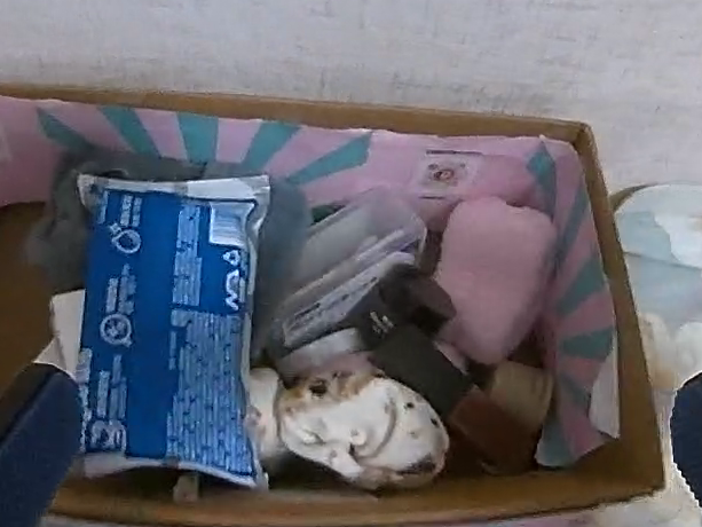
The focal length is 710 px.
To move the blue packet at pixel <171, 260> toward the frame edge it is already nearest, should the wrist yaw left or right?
right
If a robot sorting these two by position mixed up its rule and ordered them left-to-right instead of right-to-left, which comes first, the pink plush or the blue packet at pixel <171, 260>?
the blue packet
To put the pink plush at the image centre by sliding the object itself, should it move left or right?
left
